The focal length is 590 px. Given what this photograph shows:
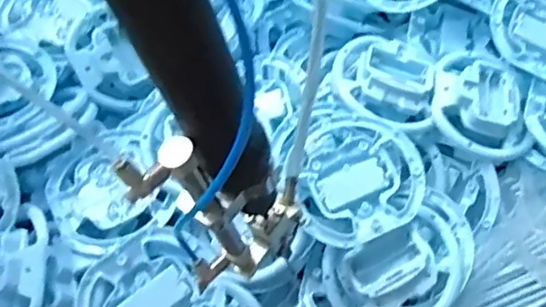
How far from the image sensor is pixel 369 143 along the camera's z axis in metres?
0.469

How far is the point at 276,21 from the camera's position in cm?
58.9

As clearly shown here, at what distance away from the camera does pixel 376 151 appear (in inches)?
18.27

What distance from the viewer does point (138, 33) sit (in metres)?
0.227

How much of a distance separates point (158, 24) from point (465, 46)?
1.267ft

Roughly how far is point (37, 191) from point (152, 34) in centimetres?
30.9

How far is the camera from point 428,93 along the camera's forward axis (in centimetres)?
48.7

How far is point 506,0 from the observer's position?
1.667 ft

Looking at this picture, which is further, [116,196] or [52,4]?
[52,4]

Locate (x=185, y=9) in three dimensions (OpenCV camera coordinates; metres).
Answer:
(-0.034, -0.056, 0.231)

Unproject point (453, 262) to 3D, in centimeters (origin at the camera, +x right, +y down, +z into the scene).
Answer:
(13.4, 8.1, 43.5)

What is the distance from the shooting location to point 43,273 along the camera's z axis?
44.9 centimetres

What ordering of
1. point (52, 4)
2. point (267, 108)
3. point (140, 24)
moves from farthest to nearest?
point (52, 4), point (267, 108), point (140, 24)

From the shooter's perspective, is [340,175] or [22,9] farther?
[22,9]

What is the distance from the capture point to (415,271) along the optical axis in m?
0.428

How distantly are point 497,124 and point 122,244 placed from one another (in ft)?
1.015

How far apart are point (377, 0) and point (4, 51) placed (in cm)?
33.0

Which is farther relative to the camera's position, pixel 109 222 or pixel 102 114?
pixel 102 114

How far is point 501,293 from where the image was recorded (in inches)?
17.87

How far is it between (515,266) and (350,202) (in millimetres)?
141

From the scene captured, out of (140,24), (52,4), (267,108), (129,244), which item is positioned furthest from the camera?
(52,4)

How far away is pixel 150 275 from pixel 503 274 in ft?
0.885

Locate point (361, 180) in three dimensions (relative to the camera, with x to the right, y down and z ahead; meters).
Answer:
(0.069, 0.021, 0.456)
